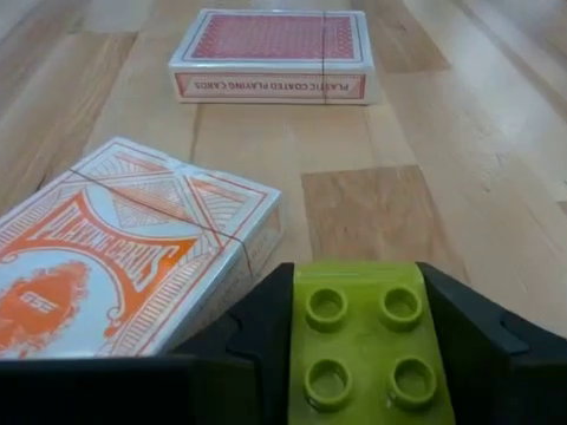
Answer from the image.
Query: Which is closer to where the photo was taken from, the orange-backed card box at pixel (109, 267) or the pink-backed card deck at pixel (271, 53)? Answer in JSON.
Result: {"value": "orange-backed card box"}
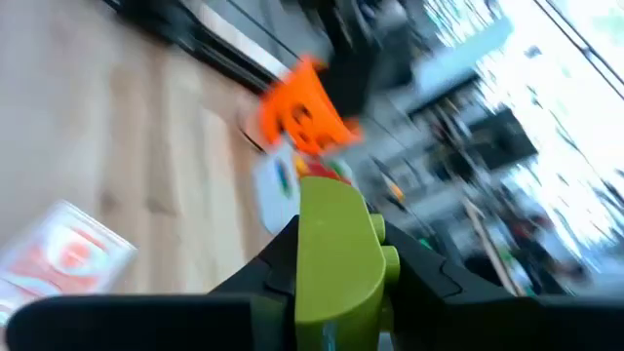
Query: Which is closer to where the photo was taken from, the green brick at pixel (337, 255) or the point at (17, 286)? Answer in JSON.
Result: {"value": "green brick at pixel (337, 255)"}
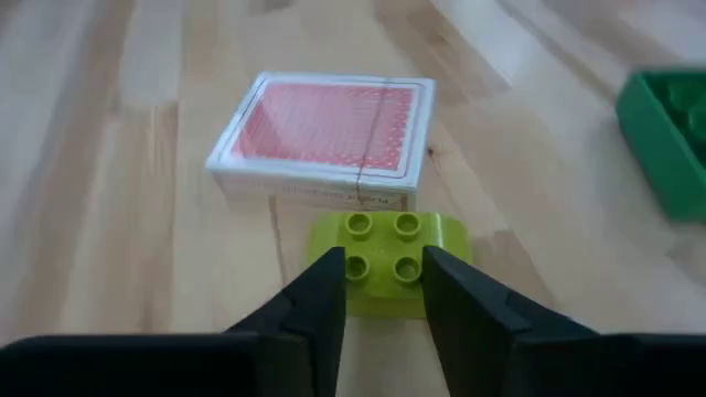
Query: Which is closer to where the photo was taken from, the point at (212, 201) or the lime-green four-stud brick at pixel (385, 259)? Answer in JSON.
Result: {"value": "lime-green four-stud brick at pixel (385, 259)"}
